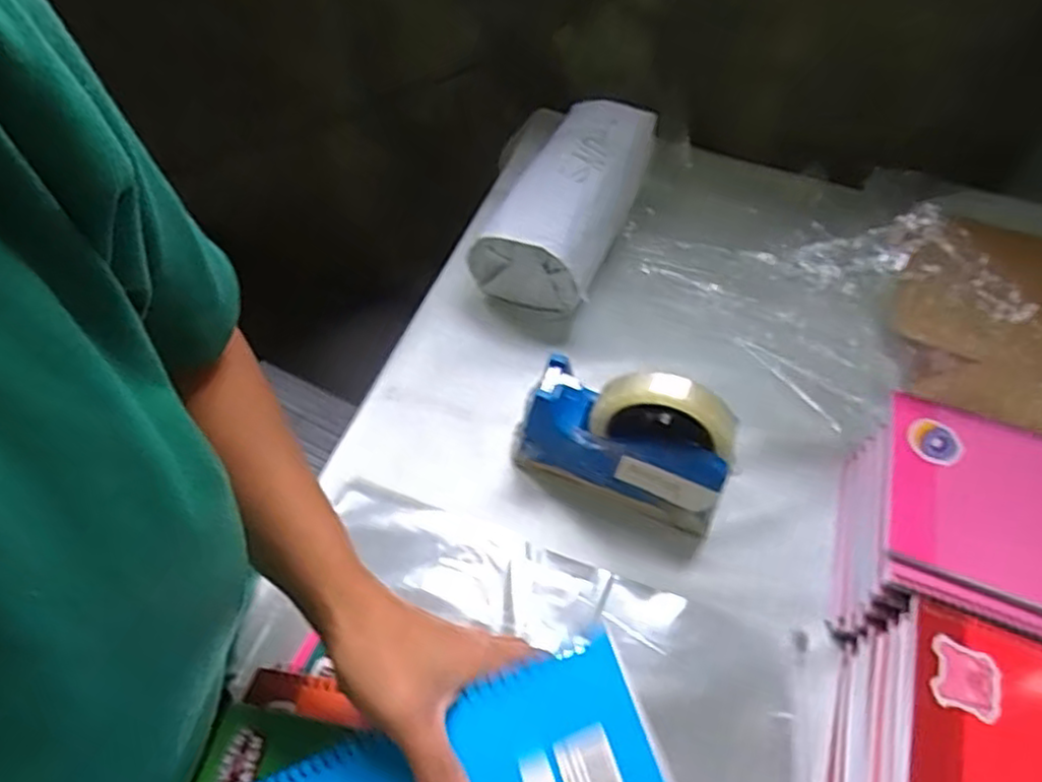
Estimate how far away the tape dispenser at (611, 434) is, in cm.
51.8
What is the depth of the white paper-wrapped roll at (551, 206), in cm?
70.4
